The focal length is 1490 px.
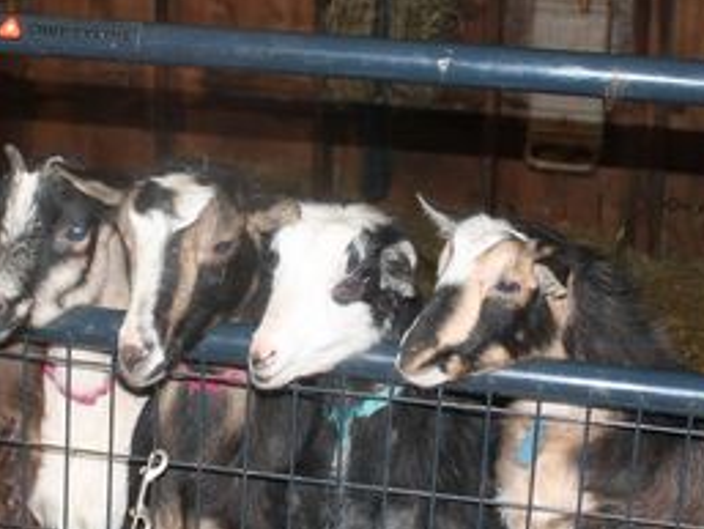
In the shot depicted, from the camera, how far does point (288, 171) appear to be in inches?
332

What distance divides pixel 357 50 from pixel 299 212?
3.02 ft

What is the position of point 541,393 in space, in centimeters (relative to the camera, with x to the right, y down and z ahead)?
(27, 19, 221)

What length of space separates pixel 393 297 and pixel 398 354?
0.69m

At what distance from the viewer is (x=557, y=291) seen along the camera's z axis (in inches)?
113

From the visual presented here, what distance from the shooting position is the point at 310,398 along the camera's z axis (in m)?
3.10

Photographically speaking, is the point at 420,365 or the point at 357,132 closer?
the point at 420,365

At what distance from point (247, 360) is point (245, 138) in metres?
6.12

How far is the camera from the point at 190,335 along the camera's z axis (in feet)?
8.58

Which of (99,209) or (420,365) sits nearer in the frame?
(420,365)

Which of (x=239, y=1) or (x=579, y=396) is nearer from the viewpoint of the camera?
(x=579, y=396)

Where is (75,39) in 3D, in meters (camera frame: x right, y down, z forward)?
(-0.43, -0.35, 2.31)

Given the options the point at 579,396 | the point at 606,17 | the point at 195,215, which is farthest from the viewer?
the point at 606,17

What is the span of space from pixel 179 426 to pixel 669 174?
5179 mm

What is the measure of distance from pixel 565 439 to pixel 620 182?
5098 mm

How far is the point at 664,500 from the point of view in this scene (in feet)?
10.0

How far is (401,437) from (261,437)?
0.98ft

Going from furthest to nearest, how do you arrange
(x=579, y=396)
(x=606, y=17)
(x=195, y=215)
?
(x=606, y=17)
(x=195, y=215)
(x=579, y=396)

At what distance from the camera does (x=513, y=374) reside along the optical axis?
7.24 feet

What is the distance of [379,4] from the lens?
7877mm

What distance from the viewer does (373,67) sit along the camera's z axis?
7.26 feet

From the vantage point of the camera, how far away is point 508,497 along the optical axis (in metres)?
2.97

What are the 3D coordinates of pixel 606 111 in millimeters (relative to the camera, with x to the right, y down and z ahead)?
(1305, -793, 7802)
